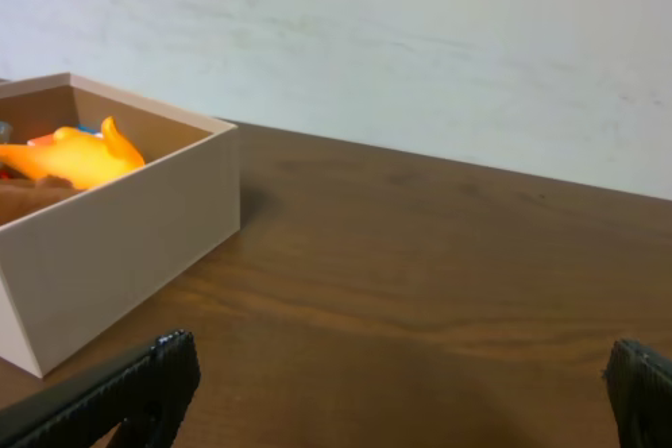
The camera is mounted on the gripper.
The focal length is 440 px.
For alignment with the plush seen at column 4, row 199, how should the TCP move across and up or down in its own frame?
9.5 inches left and 1.3 inches down.
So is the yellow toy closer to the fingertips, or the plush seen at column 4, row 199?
The plush.
